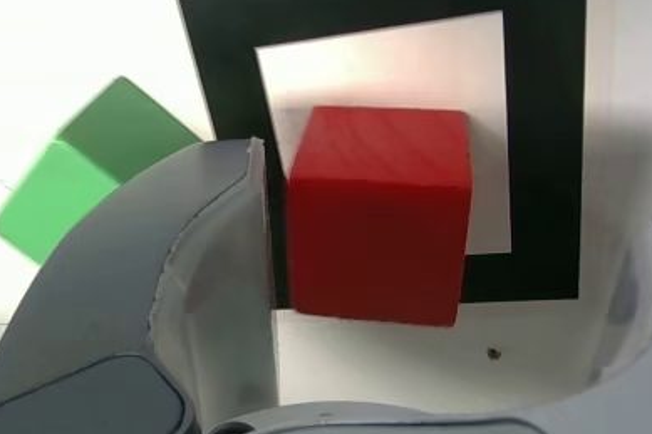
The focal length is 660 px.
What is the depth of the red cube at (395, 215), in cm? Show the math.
Actual size ≈ 3.9 cm
Opposite edges: (287, 211), (468, 219)
Apparent size = sqrt((468 - 287)^2 + (219 - 211)^2) = 181 px
Depth = focal length * actual size / apparent size = 660 * 3.9 / 181 = 14.2 cm
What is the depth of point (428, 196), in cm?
14.0
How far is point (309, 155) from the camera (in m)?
0.153
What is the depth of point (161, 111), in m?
0.186
